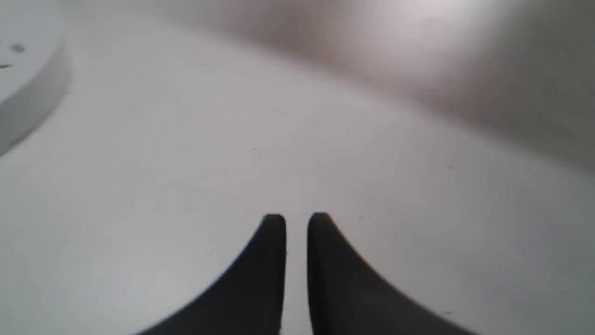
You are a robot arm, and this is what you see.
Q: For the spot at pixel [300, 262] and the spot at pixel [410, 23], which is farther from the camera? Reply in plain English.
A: the spot at pixel [410, 23]
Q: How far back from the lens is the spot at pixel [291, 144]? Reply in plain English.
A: Somewhere near 9.9 inches.
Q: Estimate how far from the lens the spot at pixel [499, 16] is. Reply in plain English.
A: 15.3 inches or so.
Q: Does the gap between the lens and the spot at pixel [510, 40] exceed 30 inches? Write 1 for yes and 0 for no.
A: 0
